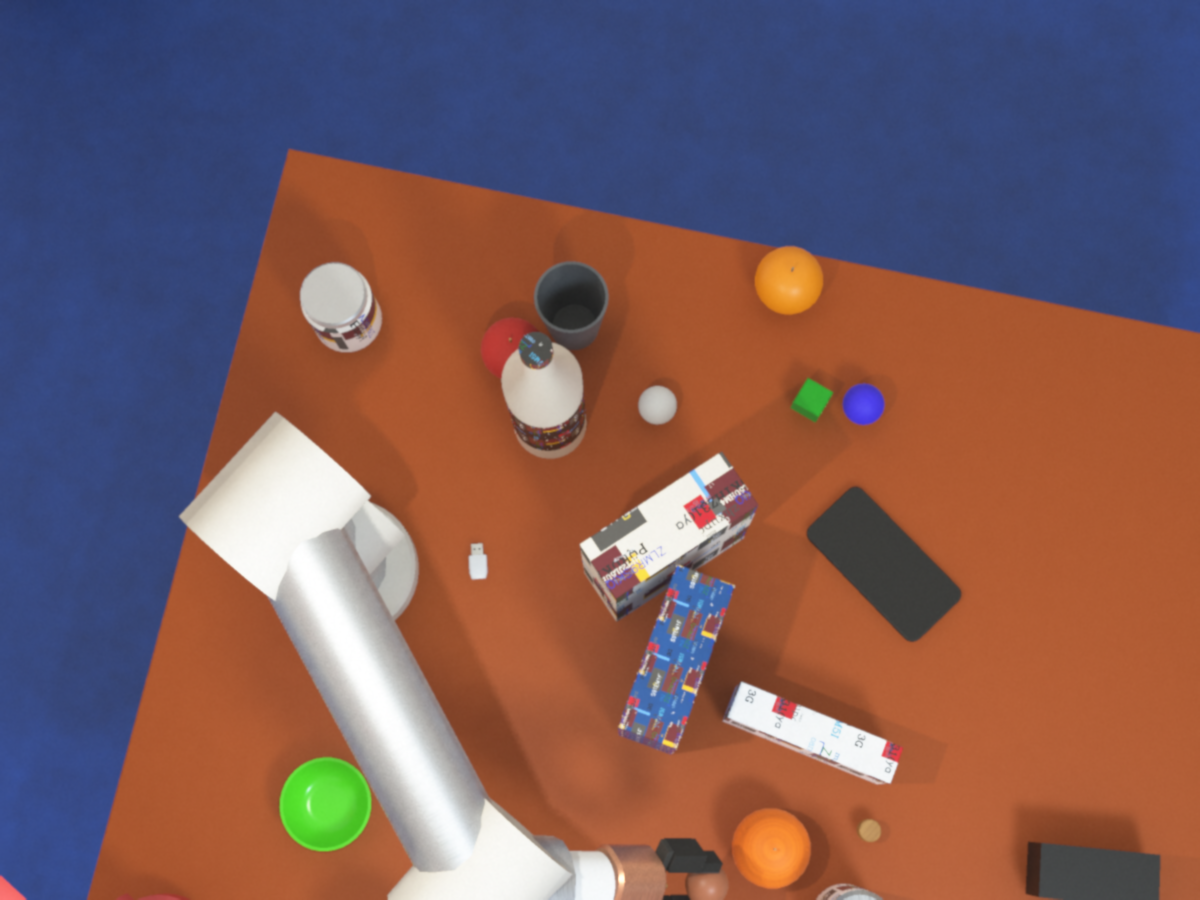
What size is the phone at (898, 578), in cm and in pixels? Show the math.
True span ≈ 15.9 cm
Opposite edges: (829, 507), (938, 619)
Span in pixels = √((938 − 829)² + (619 − 507)²) = 156 px
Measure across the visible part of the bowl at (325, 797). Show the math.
True span ≈ 9.0 cm
Opposite edges: (325, 758), (325, 850)
Span in pixels = 850 − 758 = 92 px
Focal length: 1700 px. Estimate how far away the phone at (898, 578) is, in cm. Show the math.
Distance = focal length × true span / span in pixels = 1700 × 15.9 / 156 = 173.3 cm
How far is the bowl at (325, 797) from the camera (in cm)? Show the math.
Distance = focal length × true span / span in pixels = 1700 × 9.0 / 92 = 166.3 cm
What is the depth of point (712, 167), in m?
2.70
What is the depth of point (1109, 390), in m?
1.78
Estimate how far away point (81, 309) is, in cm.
266.3
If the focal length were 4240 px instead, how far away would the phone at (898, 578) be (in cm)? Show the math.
Distance = focal length × true span / span in pixels = 4240 × 15.9 / 156 = 432.2 cm
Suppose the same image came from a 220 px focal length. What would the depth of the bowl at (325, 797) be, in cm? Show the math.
Distance = focal length × true span / span in pixels = 220 × 9.0 / 92 = 21.5 cm
